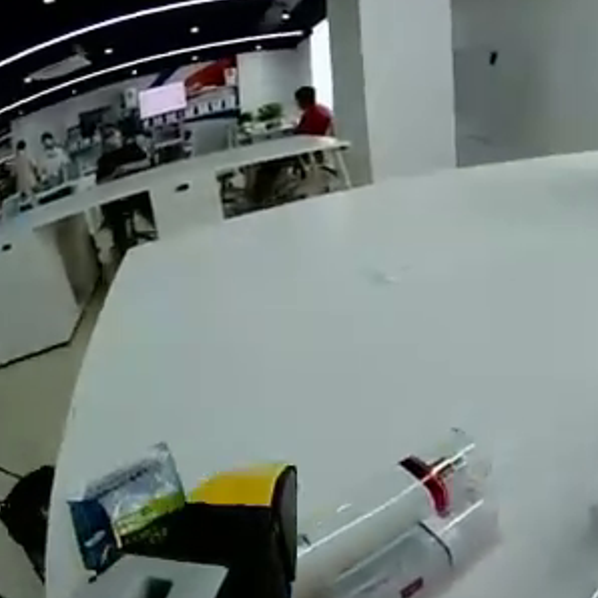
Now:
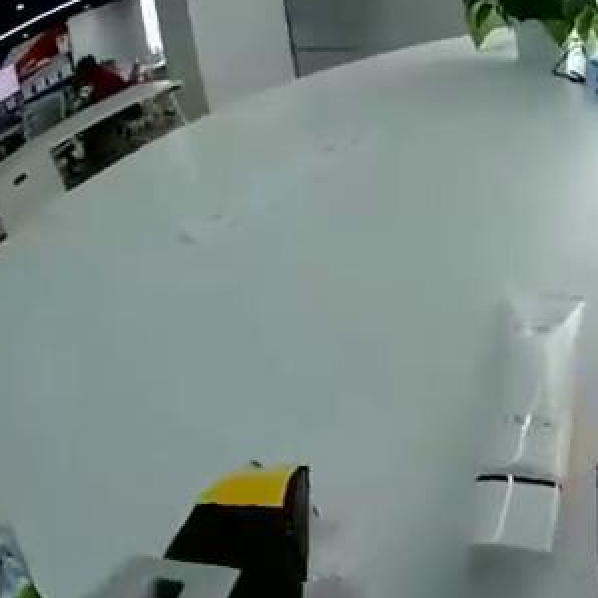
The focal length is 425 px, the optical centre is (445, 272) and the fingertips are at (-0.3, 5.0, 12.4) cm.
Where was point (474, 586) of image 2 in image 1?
[553, 588]
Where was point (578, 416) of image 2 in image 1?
out of view
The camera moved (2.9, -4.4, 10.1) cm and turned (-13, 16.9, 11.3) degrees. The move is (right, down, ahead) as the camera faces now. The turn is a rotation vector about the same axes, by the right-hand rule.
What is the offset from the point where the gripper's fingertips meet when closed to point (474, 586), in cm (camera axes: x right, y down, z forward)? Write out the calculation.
Same point in image 1: (553, 588)
Lens distortion: too large to triangulate
Depth by eye ≈ 15.8 cm
Right of the camera ≈ 1.4 cm
Down from the camera ≈ 14.7 cm
From the fingertips = (right, down, depth) − fingertips = (1.4, 14.7, 15.8) − (-0.3, 5.0, 12.4) = (1.7, 9.7, 3.4) cm
Between the fingers? no
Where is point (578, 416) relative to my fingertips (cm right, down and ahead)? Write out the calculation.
Same point in image 1: out of view, so can't triangulate
Depth by eye ≈ 22.9 cm
Right of the camera ≈ 7.8 cm
Down from the camera ≈ 8.4 cm
From the fingertips = (right, down, depth) − fingertips = (7.8, 8.4, 22.9) − (-0.3, 5.0, 12.4) = (8.1, 3.4, 10.5) cm
Between the fingers? no
